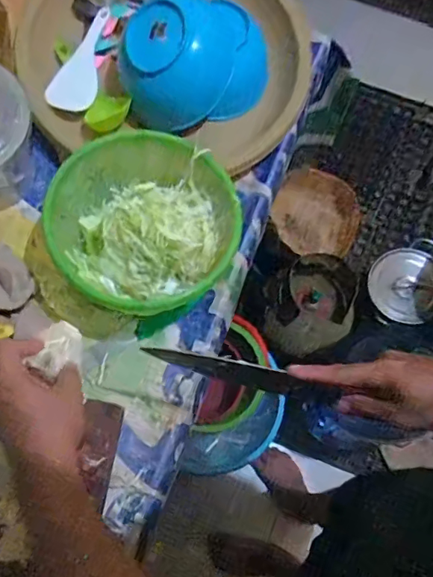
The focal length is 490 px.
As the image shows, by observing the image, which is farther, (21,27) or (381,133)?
(381,133)

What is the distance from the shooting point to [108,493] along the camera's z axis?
0.551 m

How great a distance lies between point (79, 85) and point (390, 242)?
1.092 metres

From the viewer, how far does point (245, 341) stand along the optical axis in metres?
1.081

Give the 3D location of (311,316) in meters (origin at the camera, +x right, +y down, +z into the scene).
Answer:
(0.227, 0.087, 1.249)

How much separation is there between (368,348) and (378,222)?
0.495 metres

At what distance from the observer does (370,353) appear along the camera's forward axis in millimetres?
1254

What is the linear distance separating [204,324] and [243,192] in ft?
0.713

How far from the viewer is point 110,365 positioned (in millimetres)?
640

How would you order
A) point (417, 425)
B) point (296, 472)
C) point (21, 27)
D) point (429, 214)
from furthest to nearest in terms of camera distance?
point (429, 214) > point (296, 472) > point (21, 27) > point (417, 425)

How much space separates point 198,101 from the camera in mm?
794

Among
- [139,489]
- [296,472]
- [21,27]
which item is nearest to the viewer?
[139,489]

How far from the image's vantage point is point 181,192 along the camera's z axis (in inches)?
26.78

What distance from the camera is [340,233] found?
135.1cm

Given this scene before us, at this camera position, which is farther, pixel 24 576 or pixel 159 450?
pixel 159 450

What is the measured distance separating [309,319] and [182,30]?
2.363 ft

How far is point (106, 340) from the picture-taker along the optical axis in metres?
0.660

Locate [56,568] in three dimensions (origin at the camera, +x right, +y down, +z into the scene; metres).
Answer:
(-0.191, 0.335, 0.506)

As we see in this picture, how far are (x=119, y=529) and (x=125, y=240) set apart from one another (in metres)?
0.358

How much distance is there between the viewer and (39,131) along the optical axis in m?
0.716

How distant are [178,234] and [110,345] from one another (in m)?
0.173

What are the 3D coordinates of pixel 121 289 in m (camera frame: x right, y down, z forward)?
(-0.128, 0.009, 0.642)

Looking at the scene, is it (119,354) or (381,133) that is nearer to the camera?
(119,354)
